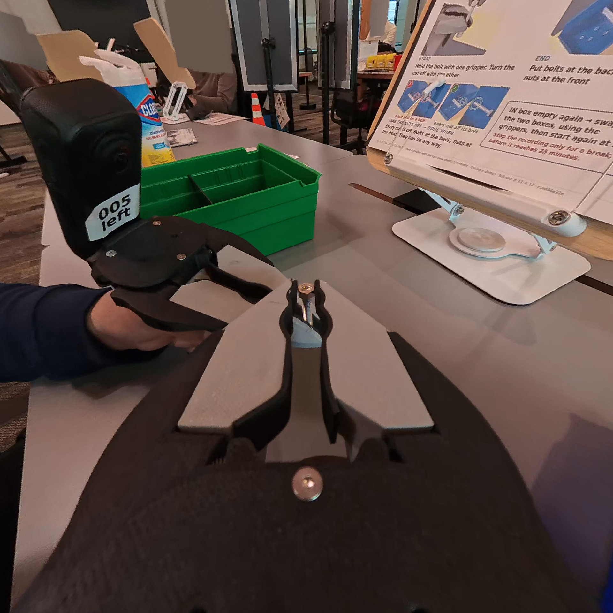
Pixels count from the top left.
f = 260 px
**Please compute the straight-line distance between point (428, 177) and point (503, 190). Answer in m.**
Somewhere around 0.073 meters.

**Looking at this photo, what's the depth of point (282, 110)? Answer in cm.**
Point (282, 110) sits about 374.1 centimeters away.

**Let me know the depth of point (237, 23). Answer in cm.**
The camera is 98.8 centimeters from point (237, 23).

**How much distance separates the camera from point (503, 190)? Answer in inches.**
Somewhere near 9.5 inches.

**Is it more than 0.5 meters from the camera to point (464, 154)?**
No.

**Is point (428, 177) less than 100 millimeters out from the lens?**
No.

